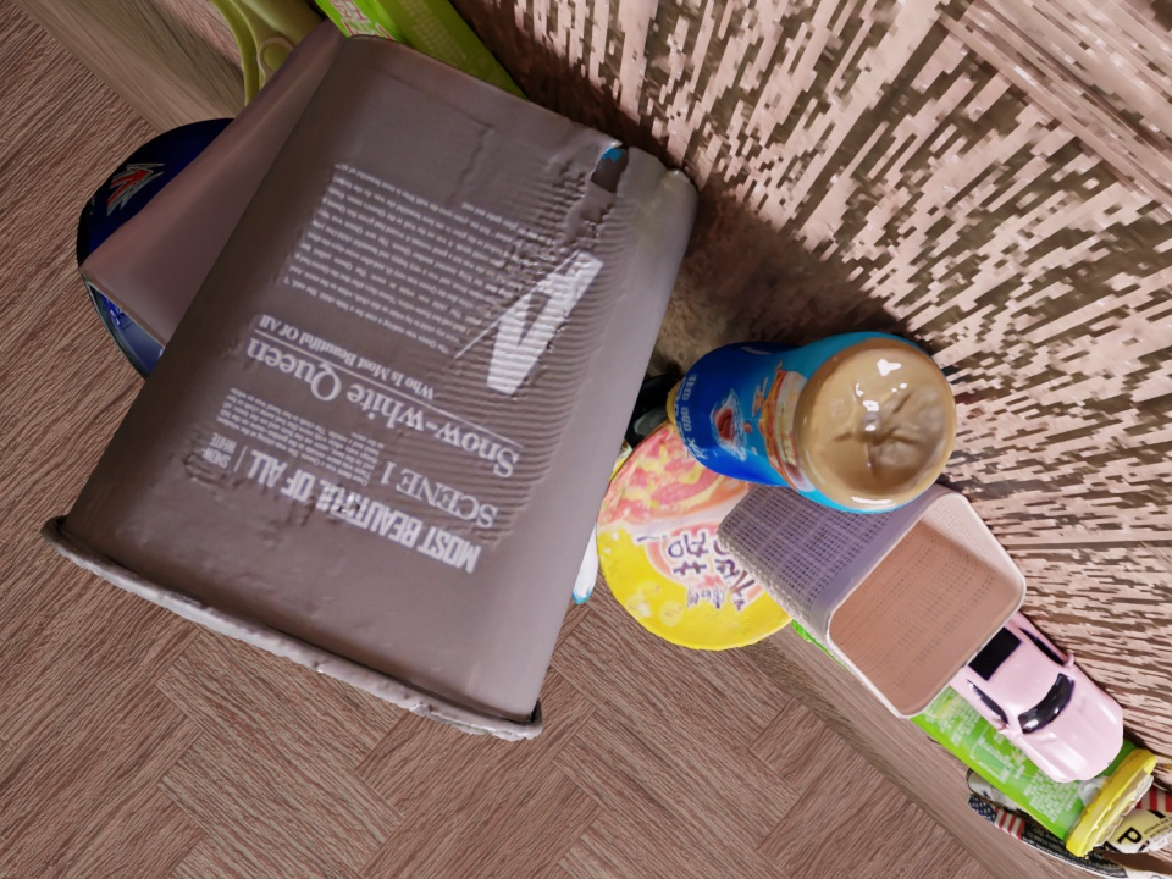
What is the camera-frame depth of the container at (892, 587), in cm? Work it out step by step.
Edges: (752, 487), (953, 679)
Actual span across the view: about 13.8 cm
Apparent span = sqrt((953 - 752)^2 + (679 - 487)^2) = 278 px
Focal length: about 1120 px
Distance from the camera = focal length * actual span / apparent span = 1120 * 13.8 / 278 = 55.6 cm
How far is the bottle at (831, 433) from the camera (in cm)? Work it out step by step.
Edges: (670, 414), (957, 416)
Actual span across the view: about 12.6 cm
Apparent span = sqrt((957 - 670)^2 + (416 - 414)^2) = 287 px
Distance from the camera = focal length * actual span / apparent span = 1120 * 12.6 / 287 = 49.2 cm
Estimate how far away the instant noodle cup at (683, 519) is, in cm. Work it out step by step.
Edges: (662, 424), (731, 649)
Actual span across the view: about 14.7 cm
Apparent span = sqrt((731 - 662)^2 + (649 - 424)^2) = 235 px
Distance from the camera = focal length * actual span / apparent span = 1120 * 14.7 / 235 = 70.1 cm
